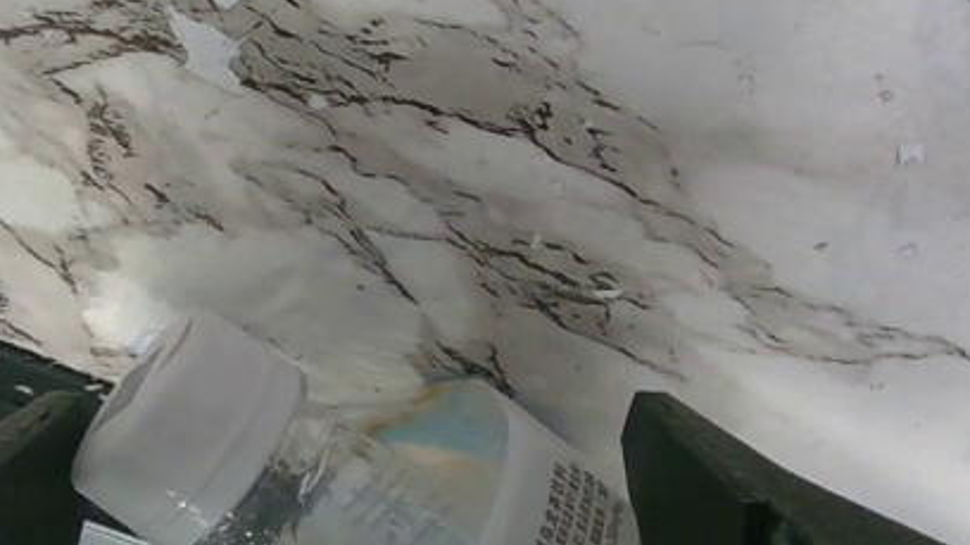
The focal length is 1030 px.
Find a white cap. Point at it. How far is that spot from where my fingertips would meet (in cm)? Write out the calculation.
Where the fingertips would meet: at (354, 413), depth: about 14.9 cm
White cap: at (189, 427), depth: about 12.8 cm
Forward = object depth - fingertip depth = 12.8 - 14.9 = -2.1 cm
Right of the fingertips: about -2.0 cm
Down from the fingertips: about -0.1 cm
Total distance = sqrt(forward^2 + right^2 + down^2) = sqrt((-2.1)^2 + (-2.0)^2 + (-0.1)^2) = 2.9 cm
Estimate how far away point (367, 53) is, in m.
0.13
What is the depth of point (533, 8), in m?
0.12
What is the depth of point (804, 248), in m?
0.14
